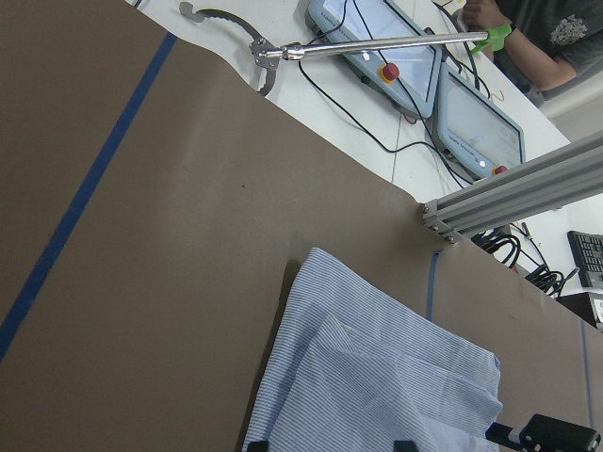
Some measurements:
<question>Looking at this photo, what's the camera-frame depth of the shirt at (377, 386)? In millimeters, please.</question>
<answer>437 mm</answer>
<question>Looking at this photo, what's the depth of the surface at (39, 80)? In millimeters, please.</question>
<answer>339 mm</answer>
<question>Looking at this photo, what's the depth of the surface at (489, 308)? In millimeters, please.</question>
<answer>618 mm</answer>
